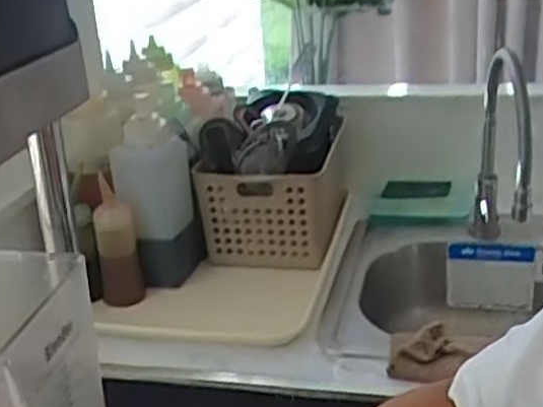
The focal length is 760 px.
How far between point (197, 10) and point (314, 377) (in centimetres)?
139.8

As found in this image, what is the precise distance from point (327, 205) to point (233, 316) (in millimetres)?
209

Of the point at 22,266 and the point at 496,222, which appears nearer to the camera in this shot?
the point at 22,266

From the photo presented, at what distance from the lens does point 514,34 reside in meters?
2.324

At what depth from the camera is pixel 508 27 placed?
2318mm

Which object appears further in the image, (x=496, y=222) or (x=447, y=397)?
(x=496, y=222)

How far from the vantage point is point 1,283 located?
55.9cm

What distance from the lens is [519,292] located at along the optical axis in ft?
3.295

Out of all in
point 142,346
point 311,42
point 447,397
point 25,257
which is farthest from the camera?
point 311,42

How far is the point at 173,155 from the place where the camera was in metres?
0.949

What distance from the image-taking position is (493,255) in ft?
3.326

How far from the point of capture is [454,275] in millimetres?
1027

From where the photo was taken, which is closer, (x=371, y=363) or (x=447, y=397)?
(x=447, y=397)

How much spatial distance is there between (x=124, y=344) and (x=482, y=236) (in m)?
0.491

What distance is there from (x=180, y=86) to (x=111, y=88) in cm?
9.4

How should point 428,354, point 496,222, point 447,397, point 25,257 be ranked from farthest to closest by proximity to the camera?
point 496,222 > point 428,354 > point 25,257 > point 447,397

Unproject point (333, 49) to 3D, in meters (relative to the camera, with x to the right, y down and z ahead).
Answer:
(0.200, -0.498, 2.461)

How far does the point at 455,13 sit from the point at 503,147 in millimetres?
1398

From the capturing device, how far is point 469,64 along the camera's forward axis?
2332mm

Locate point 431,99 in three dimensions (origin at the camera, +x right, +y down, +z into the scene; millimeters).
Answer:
(235, -152, 1115)

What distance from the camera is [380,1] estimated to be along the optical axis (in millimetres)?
2353

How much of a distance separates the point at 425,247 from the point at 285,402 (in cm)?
36.1

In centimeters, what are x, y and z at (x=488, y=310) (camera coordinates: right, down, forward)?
(29.0, 14.2, 101.7)
